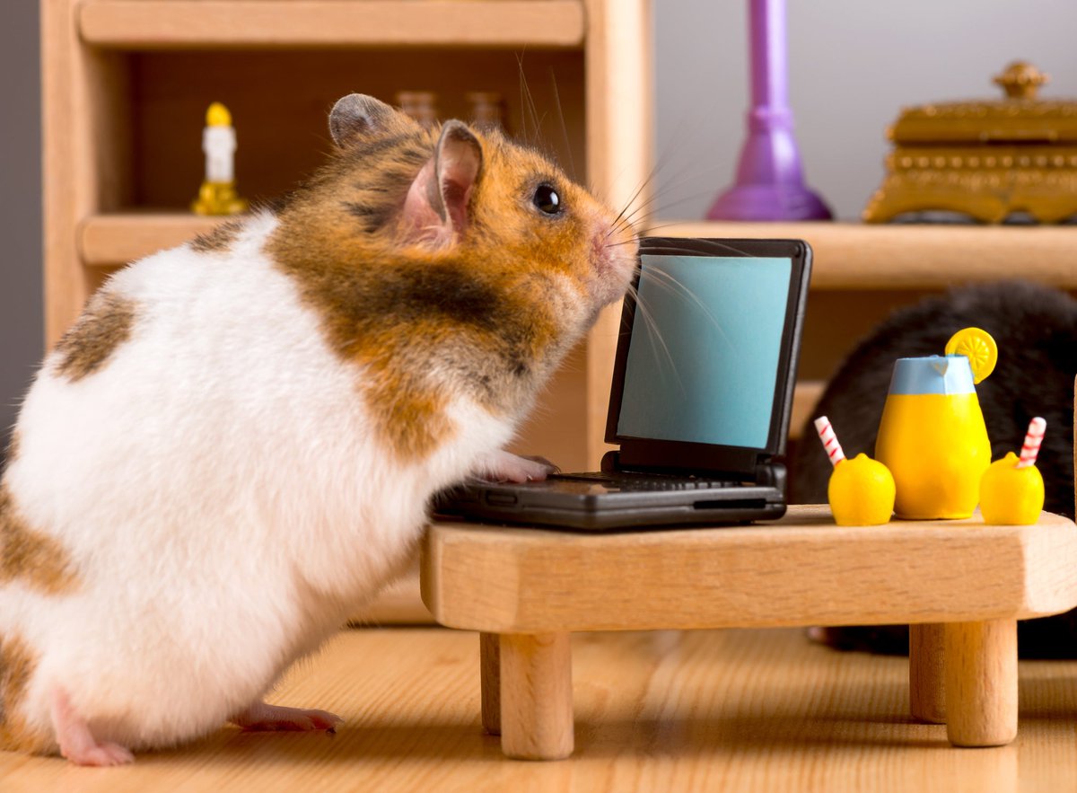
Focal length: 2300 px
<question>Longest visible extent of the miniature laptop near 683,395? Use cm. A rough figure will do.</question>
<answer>Around 6 cm.</answer>
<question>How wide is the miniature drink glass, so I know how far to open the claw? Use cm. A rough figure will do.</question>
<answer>Around 2 cm.</answer>
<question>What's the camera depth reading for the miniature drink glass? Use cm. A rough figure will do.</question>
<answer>Around 37 cm.</answer>
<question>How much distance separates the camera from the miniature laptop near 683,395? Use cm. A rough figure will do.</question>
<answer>Around 38 cm.</answer>
